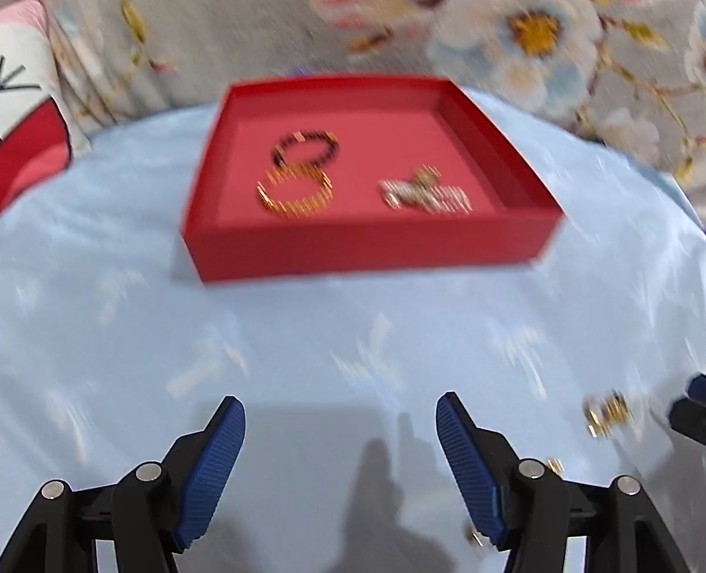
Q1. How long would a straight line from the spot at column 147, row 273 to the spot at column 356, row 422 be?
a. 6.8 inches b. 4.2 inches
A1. a. 6.8 inches

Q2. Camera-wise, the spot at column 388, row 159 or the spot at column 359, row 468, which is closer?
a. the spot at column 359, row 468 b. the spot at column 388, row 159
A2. a. the spot at column 359, row 468

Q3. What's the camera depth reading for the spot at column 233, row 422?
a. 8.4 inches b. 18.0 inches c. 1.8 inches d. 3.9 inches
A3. d. 3.9 inches

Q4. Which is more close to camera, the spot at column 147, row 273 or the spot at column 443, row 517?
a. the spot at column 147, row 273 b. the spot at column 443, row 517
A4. b. the spot at column 443, row 517

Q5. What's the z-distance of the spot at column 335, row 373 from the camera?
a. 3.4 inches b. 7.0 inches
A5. b. 7.0 inches

